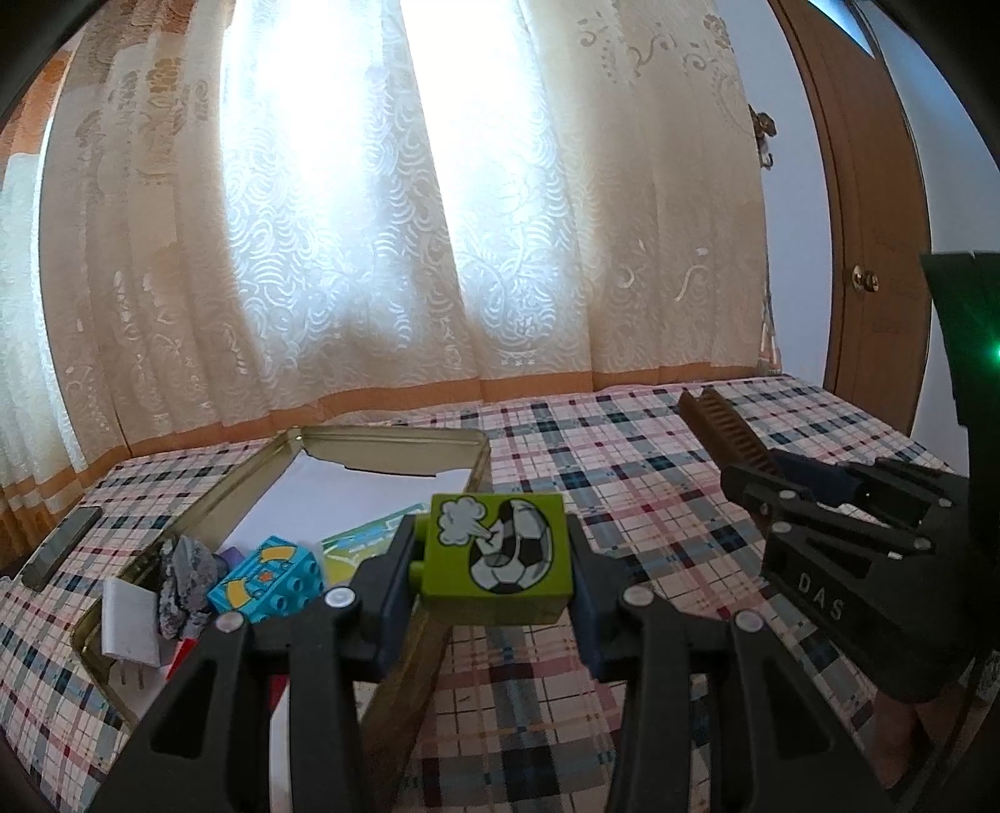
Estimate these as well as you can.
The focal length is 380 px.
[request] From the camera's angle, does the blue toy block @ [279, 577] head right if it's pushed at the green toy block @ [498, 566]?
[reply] Yes.
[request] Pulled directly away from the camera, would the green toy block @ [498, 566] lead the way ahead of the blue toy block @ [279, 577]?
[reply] No.
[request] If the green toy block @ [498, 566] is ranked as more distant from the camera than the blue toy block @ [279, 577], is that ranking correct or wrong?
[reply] Wrong.
